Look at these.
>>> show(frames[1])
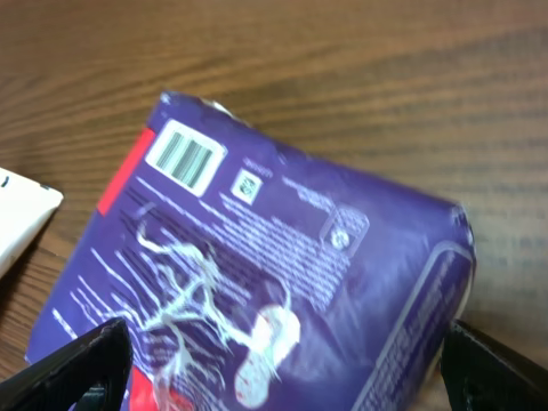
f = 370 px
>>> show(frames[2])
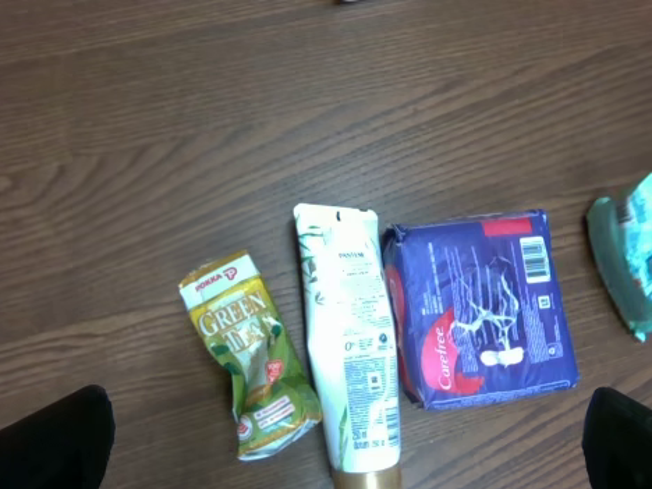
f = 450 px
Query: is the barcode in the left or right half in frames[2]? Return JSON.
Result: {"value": "right"}
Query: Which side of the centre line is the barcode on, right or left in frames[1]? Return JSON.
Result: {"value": "left"}
